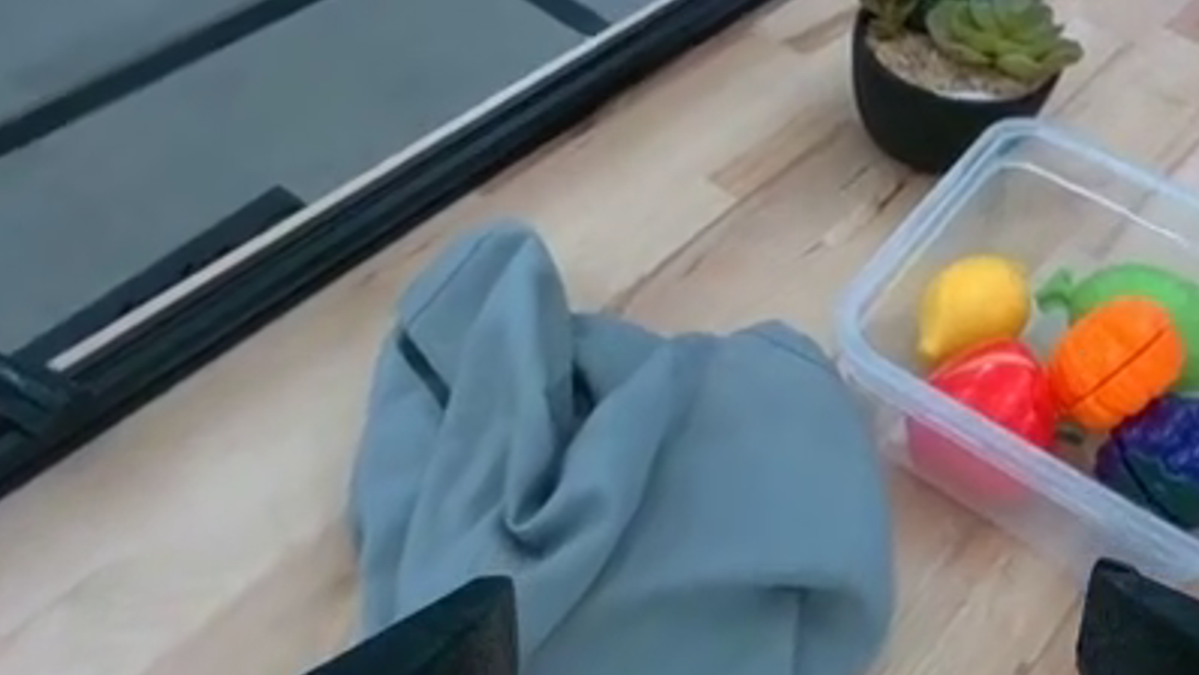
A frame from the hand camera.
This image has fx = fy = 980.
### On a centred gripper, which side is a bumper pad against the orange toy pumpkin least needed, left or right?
left

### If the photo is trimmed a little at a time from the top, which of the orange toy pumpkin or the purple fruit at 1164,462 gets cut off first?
the orange toy pumpkin

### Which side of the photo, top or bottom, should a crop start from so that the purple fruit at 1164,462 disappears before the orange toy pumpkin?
bottom

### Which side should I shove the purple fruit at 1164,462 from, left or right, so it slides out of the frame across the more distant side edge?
right

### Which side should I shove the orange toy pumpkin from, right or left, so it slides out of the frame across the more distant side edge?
right

